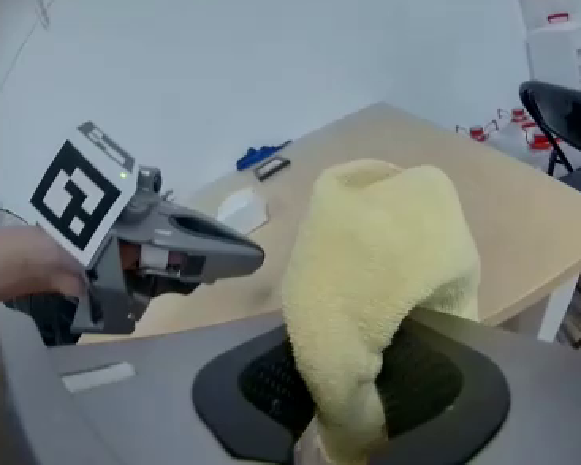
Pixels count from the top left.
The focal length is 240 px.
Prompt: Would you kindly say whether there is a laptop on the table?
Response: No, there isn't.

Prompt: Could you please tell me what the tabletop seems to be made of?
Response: The tabletop seems to be made of wood or a wood-look laminate.

Prompt: The cloth seen at [374, 266] nearer to the lens than pixel [268, 257]?
Response: yes

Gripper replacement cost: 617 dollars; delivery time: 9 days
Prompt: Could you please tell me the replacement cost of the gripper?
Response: 617 dollars

Prompt: Say how far pixel [148, 130] is from the cloth seen at [374, 266]. Give it in cm.
Response: approximately 134.4 cm

Prompt: Estimate the camera's range to pixel [318, 226]. Give it in cm.
Response: approximately 8.4 cm

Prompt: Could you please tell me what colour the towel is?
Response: Pale yellow

Prompt: camera distance: pixel [393, 21] less than pixel [148, 130]?
Response: yes

